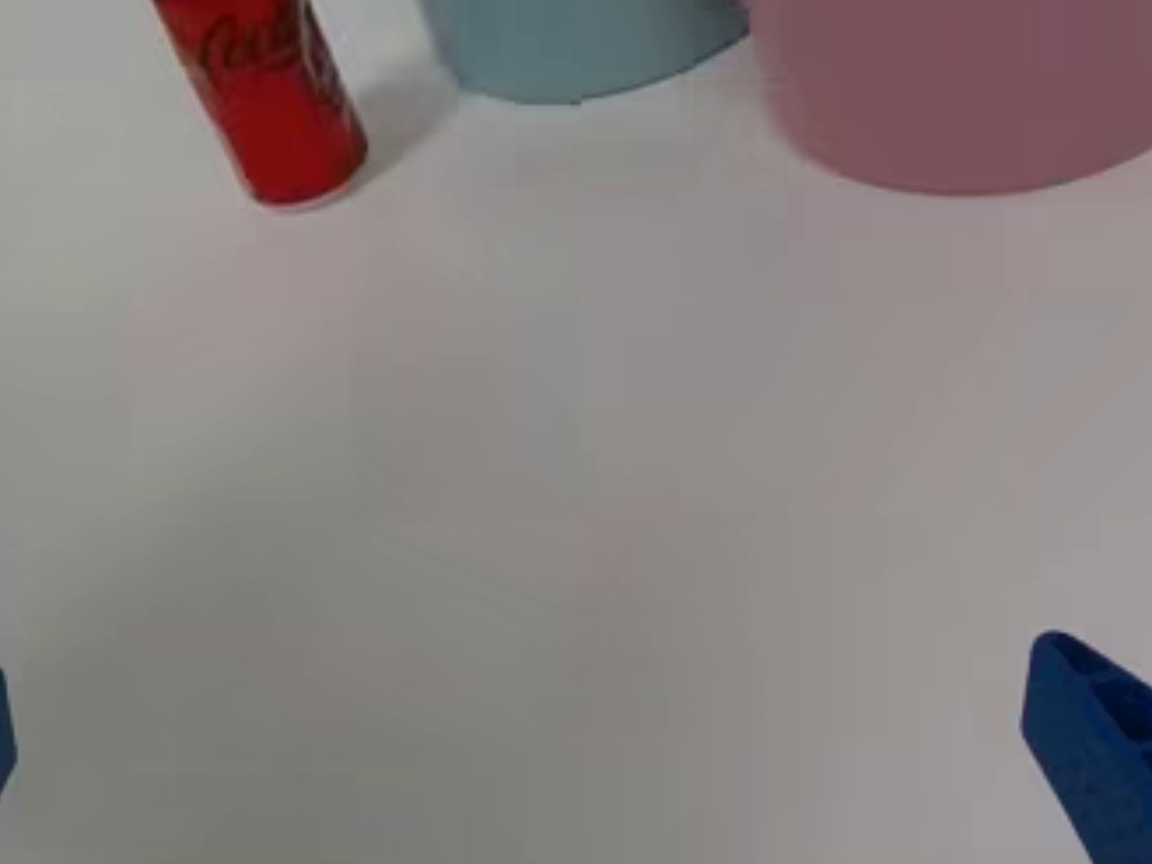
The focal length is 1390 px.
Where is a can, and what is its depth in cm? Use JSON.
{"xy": [236, 5], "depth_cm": 46.9}
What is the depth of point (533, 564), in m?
0.363
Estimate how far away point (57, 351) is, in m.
0.497
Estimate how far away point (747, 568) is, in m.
0.343
